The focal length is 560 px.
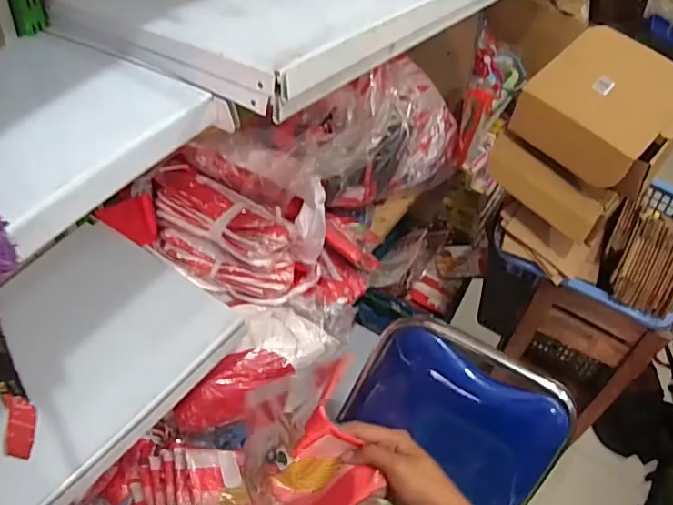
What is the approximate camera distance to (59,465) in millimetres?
591

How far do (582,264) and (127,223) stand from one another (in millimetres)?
818

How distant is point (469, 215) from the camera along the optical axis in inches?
62.40

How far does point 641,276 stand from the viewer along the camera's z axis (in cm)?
92.7

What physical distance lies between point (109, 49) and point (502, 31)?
1180mm

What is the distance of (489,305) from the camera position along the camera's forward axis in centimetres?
136.1

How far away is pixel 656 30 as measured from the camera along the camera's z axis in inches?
110.25

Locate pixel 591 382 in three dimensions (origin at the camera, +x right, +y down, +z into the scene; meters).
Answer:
(0.652, 0.321, 1.282)

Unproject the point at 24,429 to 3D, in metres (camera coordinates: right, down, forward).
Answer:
(-0.156, 0.093, 0.243)

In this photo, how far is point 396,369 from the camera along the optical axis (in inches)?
33.72

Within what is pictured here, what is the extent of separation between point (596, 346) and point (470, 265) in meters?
0.530

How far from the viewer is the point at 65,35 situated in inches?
24.55

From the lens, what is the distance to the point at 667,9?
2776mm

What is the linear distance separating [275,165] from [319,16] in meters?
0.345

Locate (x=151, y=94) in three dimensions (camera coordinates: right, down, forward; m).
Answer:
(-0.177, -0.156, 0.509)

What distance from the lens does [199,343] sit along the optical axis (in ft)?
2.370
